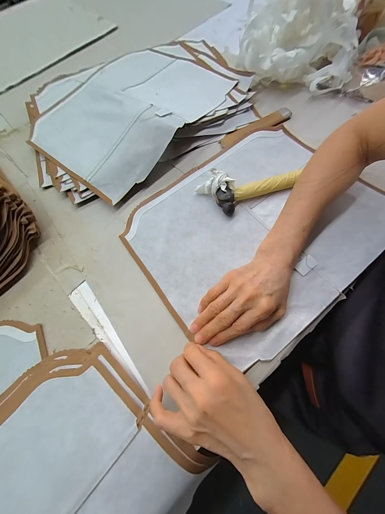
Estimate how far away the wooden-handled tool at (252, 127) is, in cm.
41.6
